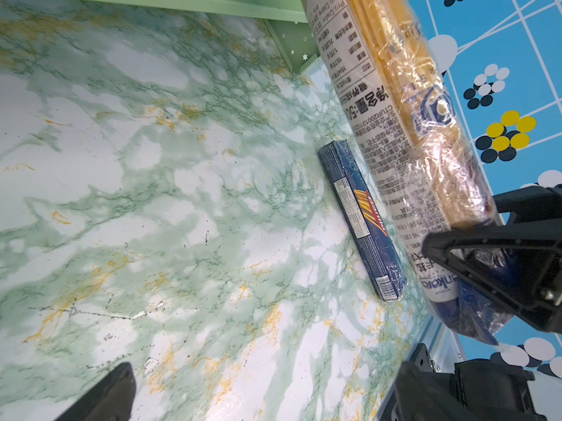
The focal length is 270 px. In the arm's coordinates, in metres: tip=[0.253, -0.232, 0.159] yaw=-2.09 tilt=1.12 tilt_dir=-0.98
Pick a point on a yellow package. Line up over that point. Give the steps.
Yellow package: at (413, 142)
Spot straight below the gripper: (125, 373)
Offset right in the picture ≈ 0.083 m
Offset up in the picture ≈ 0.120 m
Picture right, in the arm's axes = (cos(yaw), sin(yaw)) = (cos(-2.09), sin(-2.09)) = (-0.496, -0.868)
Picture up, in the arm's axes = (-sin(yaw), cos(yaw)) = (0.868, -0.496)
Move = offset right × picture right + offset up × picture up = 0.083 × (-0.496, -0.868) + 0.120 × (0.868, -0.496) = (0.063, -0.132) m
Target = tip + move = (0.253, -0.232) + (0.063, -0.132) = (0.316, -0.364) m
Distance to move = √(0.063² + (-0.132)²) = 0.146 m
Lined up already (within 0.02 m)? 0.146 ≥ 0.02, so no
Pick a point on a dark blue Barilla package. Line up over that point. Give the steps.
Dark blue Barilla package: at (373, 241)
Spot straight below the gripper: (125, 373)
Offset right in the picture ≈ 0.335 m
Offset up in the picture ≈ 0.176 m
Picture right, in the arm's axes = (cos(yaw), sin(yaw)) = (cos(-2.09), sin(-2.09)) = (-0.496, -0.868)
Picture up, in the arm's axes = (-sin(yaw), cos(yaw)) = (0.868, -0.496)
Move = offset right × picture right + offset up × picture up = 0.335 × (-0.496, -0.868) + 0.176 × (0.868, -0.496) = (-0.013, -0.378) m
Target = tip + move = (0.253, -0.232) + (-0.013, -0.378) = (0.240, -0.610) m
Distance to move = √((-0.013)² + (-0.378)²) = 0.378 m
Lined up already (within 0.02 m)? 0.378 ≥ 0.02, so no
